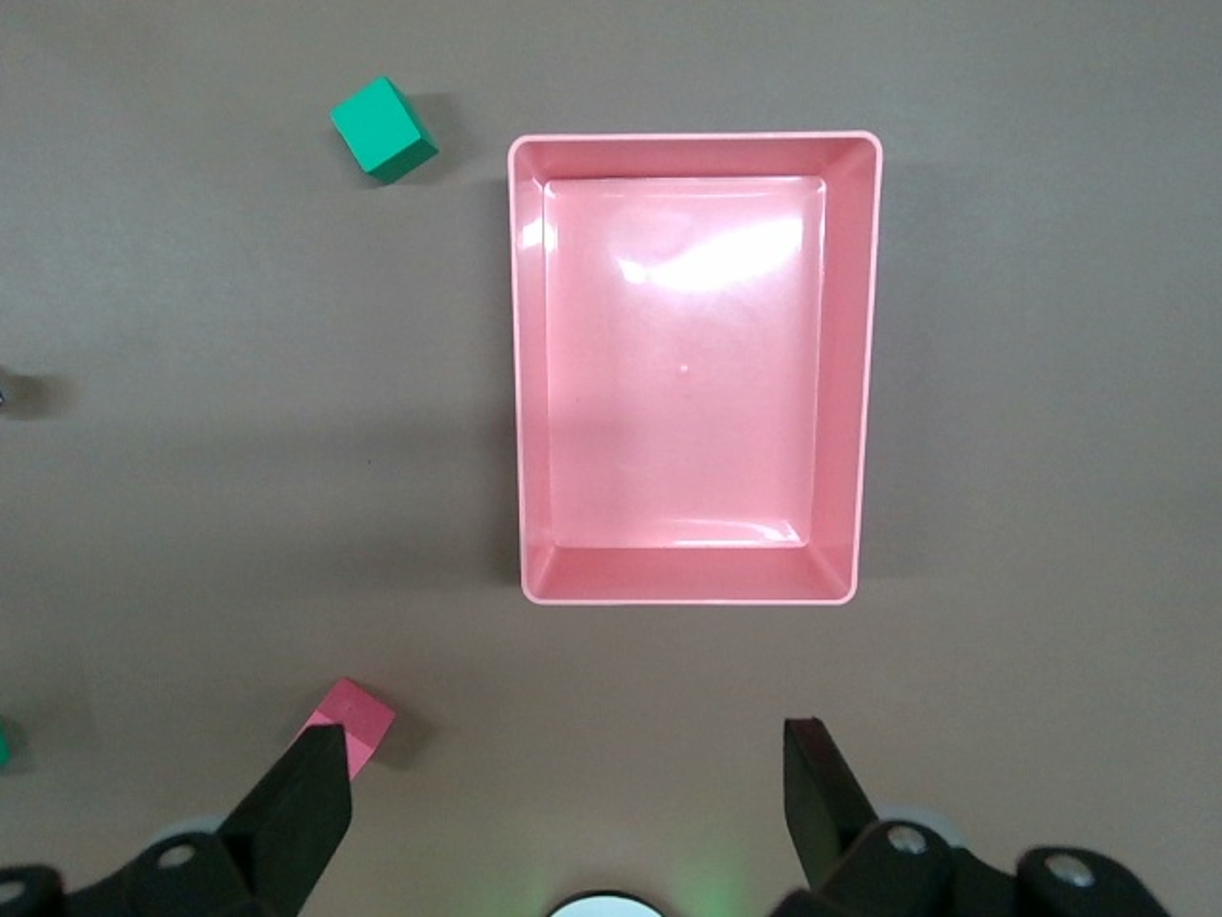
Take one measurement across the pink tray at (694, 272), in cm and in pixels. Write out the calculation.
Physical span ≈ 32.6 cm
Opposite edges: (695, 136), (695, 600)
Apparent span = 600 - 136 = 464 px
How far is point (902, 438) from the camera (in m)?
0.604
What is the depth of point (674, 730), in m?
0.667
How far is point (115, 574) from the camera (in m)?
0.655
